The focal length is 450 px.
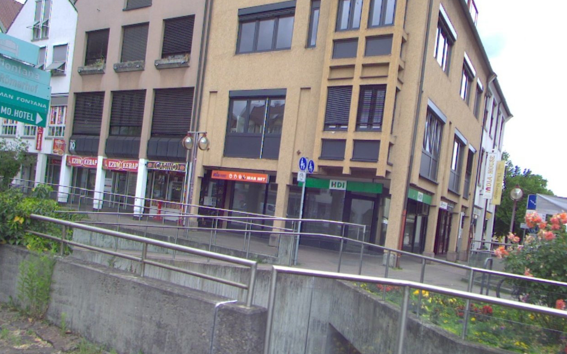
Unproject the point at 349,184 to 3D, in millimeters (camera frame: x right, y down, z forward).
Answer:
(2482, 280, 16649)

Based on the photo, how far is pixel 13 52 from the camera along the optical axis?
4.98 metres

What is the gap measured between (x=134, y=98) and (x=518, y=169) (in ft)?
170

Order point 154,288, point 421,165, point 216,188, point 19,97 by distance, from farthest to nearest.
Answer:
point 216,188
point 421,165
point 154,288
point 19,97

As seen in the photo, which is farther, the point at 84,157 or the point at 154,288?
the point at 84,157

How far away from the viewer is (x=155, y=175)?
85.1ft

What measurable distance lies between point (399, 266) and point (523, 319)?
8.70m

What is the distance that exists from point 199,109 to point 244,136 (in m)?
2.84

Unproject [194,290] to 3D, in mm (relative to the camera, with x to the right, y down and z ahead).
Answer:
(-2398, 2974, 12019)

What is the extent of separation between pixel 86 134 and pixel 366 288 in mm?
21658

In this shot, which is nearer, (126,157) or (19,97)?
(19,97)

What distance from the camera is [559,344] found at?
5.84 m

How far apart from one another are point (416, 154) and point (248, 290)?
8.57 meters

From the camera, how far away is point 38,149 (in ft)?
106

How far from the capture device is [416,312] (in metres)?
6.88

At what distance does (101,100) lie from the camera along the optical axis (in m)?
25.5

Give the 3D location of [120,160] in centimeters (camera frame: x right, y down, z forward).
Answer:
(-843, -79, 2373)

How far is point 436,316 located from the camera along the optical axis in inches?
254

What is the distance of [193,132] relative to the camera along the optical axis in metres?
21.0

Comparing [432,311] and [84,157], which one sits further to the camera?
[84,157]

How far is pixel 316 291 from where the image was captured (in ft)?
32.8

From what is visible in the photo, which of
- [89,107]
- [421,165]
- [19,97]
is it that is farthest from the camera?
[89,107]

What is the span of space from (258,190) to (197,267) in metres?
12.9
